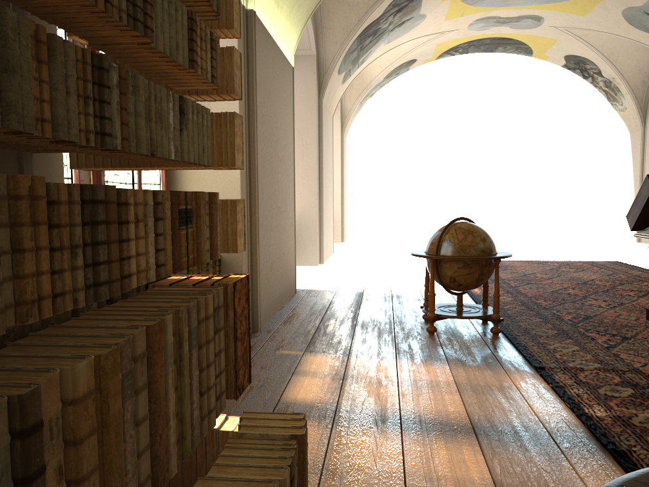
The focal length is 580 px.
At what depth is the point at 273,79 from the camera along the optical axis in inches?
333

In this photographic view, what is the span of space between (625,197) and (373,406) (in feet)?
71.7

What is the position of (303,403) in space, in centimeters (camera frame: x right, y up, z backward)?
(-18, -132, -480)

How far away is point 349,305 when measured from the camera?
9292 mm

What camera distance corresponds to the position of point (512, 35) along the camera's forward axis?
2096 centimetres

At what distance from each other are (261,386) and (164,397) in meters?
3.35

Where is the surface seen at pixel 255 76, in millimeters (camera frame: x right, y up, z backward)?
(-852, 2072, -7272)

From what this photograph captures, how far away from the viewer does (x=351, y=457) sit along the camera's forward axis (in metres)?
3.78

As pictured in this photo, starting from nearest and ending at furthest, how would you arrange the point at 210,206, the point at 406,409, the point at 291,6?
the point at 210,206
the point at 406,409
the point at 291,6

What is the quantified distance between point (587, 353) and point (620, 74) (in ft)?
59.1

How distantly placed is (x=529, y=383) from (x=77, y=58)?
4.82 m

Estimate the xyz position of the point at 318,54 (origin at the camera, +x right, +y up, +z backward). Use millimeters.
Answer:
(-156, 4701, -14614)

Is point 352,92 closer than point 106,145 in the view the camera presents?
No

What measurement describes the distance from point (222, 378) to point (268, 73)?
615 centimetres

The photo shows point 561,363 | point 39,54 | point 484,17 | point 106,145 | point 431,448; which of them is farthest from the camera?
point 484,17

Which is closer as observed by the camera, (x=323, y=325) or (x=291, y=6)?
(x=323, y=325)

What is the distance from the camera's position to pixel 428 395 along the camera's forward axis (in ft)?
16.3

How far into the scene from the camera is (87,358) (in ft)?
4.94

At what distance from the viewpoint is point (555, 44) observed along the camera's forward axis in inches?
831

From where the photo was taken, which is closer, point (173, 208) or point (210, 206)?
point (173, 208)

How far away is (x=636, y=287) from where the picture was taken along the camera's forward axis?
10801 millimetres

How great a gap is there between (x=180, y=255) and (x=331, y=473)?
80.4 inches

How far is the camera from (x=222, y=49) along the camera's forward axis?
280cm
